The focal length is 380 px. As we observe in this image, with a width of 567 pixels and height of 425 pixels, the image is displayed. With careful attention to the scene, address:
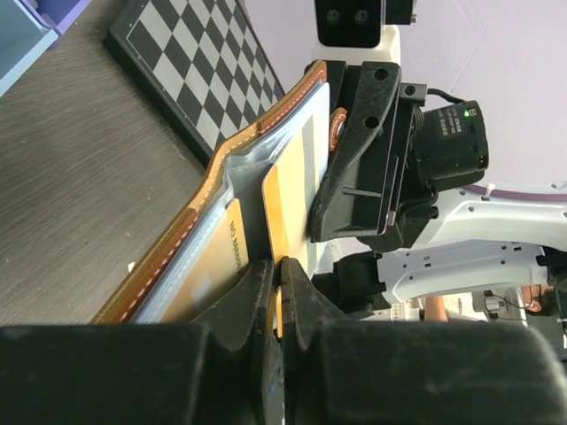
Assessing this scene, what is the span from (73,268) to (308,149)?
201mm

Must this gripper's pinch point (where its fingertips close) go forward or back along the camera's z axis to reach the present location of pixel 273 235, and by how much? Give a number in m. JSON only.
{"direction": "back", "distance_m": 0.023}

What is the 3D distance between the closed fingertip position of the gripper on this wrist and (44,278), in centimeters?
17.6

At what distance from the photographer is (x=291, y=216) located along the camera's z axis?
14.3cm

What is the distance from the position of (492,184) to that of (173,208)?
313 millimetres

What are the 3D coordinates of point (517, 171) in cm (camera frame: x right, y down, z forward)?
(45.7, -8.0, 74.3)

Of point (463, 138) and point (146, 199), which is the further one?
point (146, 199)

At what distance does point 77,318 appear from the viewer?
0.841 ft

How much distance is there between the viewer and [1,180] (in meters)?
0.228

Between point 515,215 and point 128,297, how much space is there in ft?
1.259

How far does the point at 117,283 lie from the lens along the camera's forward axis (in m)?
0.294

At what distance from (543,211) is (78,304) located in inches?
16.22

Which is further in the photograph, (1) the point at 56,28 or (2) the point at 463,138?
(2) the point at 463,138

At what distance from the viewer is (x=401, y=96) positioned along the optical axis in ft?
0.765

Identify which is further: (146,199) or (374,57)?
(146,199)

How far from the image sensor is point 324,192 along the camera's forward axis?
0.174 metres

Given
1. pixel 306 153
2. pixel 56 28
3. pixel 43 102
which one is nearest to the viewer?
pixel 306 153

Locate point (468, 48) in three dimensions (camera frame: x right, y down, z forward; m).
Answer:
(0.320, -0.284, 0.659)

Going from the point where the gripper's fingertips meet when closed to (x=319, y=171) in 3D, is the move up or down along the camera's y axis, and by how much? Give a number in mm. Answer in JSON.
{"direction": "up", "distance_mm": 37}

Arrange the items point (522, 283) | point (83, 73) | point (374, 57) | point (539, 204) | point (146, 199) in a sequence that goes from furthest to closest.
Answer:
1. point (522, 283)
2. point (539, 204)
3. point (146, 199)
4. point (83, 73)
5. point (374, 57)

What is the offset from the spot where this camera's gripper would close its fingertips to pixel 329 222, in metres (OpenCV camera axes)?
(0.025, -0.014, 0.028)

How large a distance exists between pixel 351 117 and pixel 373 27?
68 mm

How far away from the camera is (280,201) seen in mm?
128

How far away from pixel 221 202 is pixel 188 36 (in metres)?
0.386

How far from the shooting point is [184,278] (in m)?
0.089

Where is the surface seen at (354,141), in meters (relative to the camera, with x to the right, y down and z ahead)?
(0.037, -0.037, 0.200)

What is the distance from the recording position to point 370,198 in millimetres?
229
